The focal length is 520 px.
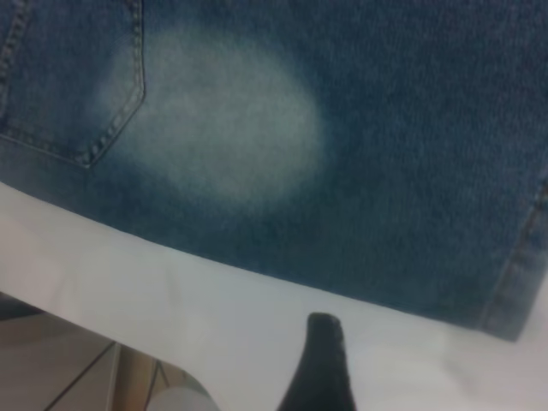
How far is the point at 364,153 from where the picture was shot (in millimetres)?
285

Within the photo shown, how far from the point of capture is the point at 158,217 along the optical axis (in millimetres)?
345

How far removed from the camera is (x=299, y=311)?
0.989ft

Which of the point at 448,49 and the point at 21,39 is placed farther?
the point at 21,39

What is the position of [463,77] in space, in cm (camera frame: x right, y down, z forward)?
(9.8, -6.7, 26.4)

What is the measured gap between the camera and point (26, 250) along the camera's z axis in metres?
0.395

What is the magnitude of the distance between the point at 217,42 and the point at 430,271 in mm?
185

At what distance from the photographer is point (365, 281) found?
11.19 inches

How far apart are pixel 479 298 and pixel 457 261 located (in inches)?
0.80

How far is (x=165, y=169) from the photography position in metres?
0.342

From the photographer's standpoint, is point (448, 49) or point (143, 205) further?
point (143, 205)

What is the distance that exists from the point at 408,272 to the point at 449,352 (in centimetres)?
4.4

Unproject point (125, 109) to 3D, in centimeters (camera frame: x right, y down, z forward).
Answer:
(-9.7, -6.8, 35.1)

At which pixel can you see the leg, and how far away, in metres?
[342, 153], 0.290 metres

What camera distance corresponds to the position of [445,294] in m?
0.266

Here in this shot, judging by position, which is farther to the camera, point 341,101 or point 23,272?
point 23,272

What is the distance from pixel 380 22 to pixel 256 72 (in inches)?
3.01

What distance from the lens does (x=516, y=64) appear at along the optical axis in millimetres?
253
